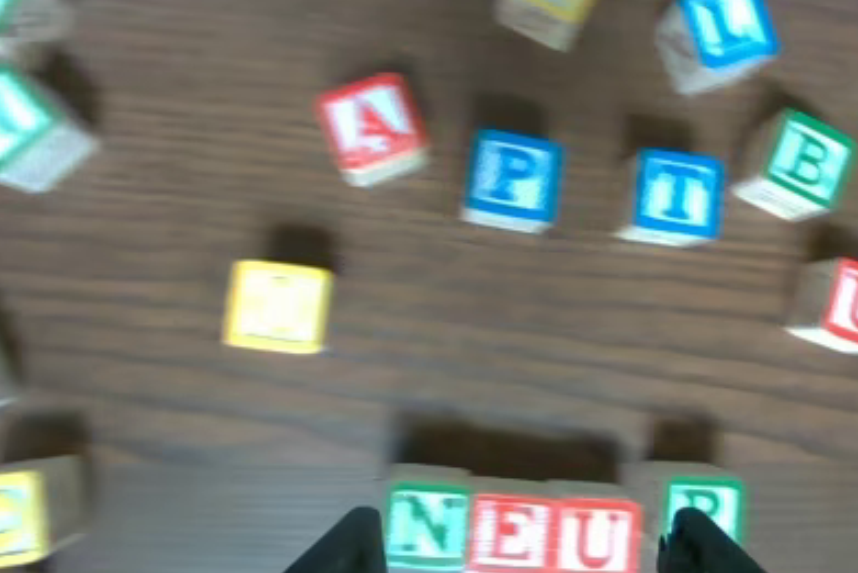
1. Which side edge of the image does the blue block at [516, 163] fail to be nearer to than the yellow block at [277, 308], left or right?
[A] left [B] right
[A] left
2. Plotting raw top-origin pixel (x, y) centers on a standard y-up chart, which point sits nearer the chart's top, the blue block at [516, 163] or the yellow block at [277, 308]?
[A] the blue block [B] the yellow block
[B] the yellow block
3. From the camera's angle, does the yellow block at [277, 308] head right if it's pushed away from the blue block at [516, 163]?
[A] no [B] yes
[A] no
4. A scan reads the image's pixels row by row starting from the top. Which does it reach first, the blue block at [516, 163] or the yellow block at [277, 308]?
[A] the blue block [B] the yellow block
[A] the blue block
